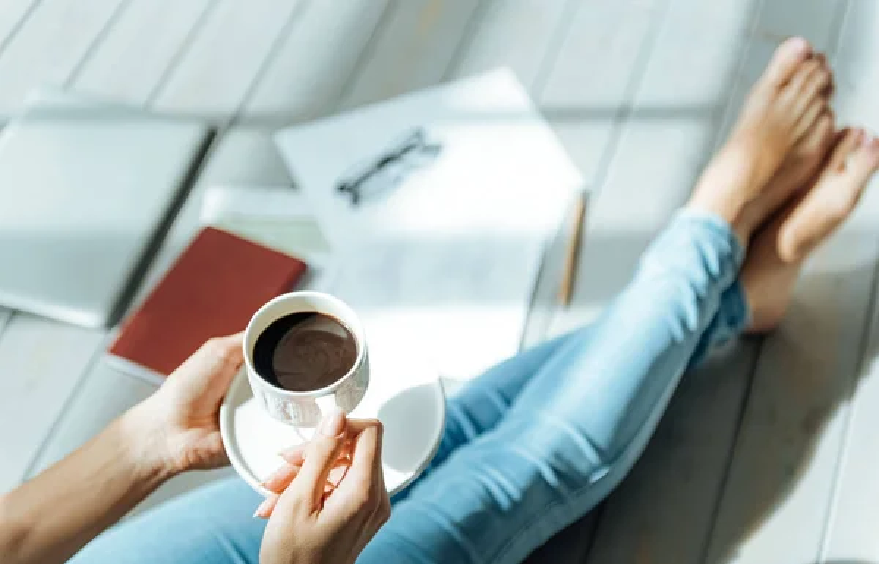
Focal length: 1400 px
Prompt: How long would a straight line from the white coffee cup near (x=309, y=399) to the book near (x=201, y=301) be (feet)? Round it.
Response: 1ft.

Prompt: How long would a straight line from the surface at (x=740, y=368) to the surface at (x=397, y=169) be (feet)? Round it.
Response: 1ft.

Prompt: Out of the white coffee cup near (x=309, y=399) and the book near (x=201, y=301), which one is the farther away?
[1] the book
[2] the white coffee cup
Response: [1]

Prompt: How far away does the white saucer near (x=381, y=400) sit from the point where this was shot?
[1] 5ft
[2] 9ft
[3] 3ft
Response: [3]

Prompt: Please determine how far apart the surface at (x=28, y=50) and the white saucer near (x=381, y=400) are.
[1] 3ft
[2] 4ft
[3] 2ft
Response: [3]

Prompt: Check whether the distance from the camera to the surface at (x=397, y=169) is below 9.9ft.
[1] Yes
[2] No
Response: [1]

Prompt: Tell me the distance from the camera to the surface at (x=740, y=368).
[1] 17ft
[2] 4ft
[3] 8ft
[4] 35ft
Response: [2]

